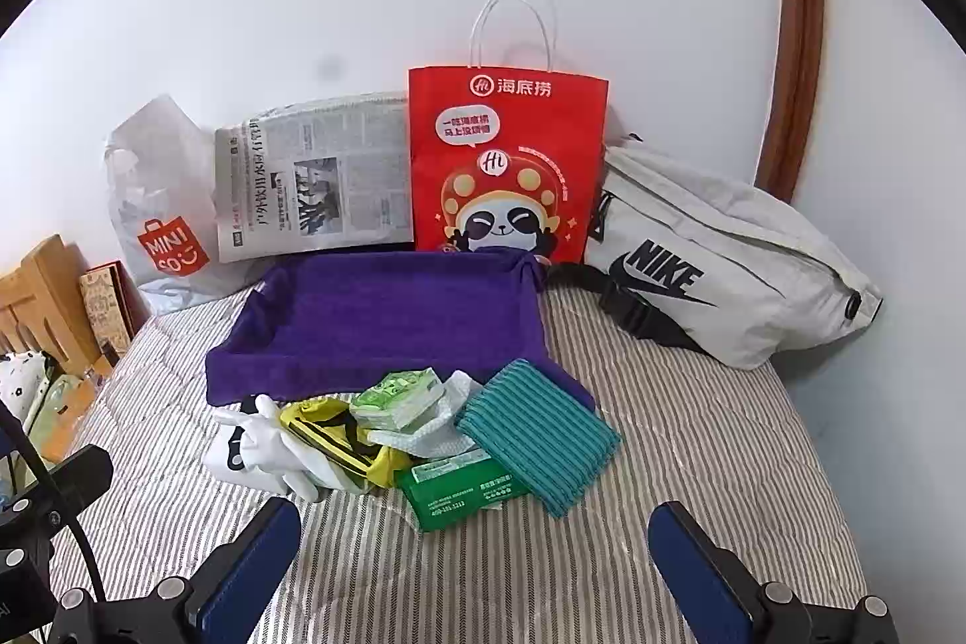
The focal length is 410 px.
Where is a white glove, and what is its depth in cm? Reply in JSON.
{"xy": [274, 451], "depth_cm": 27.6}
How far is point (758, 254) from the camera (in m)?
0.351
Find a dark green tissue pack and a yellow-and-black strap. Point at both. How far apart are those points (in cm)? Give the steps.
Dark green tissue pack: at (459, 490), depth ≈ 30.8 cm
Yellow-and-black strap: at (340, 436), depth ≈ 31.3 cm
Gap in the image plane ≈ 10.4 cm
Depth gap = 31.3 - 30.8 = 0.5 cm
Total distance = √(gap in the image plane² + depth gap²) = √(10.4² + 0.5²) = 10.4 cm
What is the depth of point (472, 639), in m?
0.239
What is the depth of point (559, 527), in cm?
30.2
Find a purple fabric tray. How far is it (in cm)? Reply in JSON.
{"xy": [387, 325], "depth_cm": 46.2}
